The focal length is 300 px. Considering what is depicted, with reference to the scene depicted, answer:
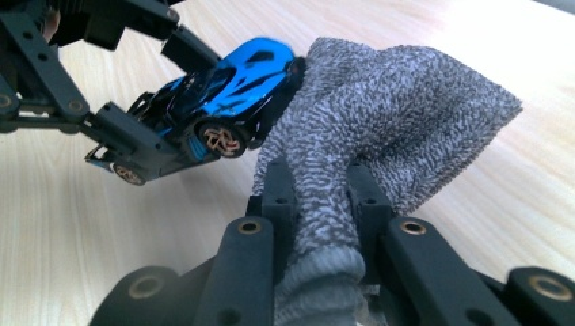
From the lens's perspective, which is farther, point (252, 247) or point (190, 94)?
point (190, 94)

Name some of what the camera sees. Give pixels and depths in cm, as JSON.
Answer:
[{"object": "car", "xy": [231, 87], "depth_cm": 14.0}, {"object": "grey knitted cloth", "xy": [393, 116], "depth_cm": 10.1}]

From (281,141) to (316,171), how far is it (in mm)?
24

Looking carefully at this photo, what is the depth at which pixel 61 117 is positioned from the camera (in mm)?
124

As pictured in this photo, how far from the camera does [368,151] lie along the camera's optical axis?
0.360 feet

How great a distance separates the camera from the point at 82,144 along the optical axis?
0.289 metres

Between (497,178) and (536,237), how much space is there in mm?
45

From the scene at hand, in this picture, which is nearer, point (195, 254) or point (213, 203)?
point (195, 254)

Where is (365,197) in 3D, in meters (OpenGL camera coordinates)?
(0.021, -0.010, -0.081)

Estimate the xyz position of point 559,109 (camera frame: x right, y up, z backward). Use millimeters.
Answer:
(222, 43, -239)

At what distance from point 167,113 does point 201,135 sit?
30 millimetres

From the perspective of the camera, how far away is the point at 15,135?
12.28 inches

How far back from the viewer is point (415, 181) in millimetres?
113

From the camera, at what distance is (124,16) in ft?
0.531

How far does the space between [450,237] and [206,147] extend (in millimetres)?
162

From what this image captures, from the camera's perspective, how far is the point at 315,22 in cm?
36.8

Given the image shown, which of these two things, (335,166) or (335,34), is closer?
(335,166)

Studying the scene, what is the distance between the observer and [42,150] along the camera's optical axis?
29.3 cm
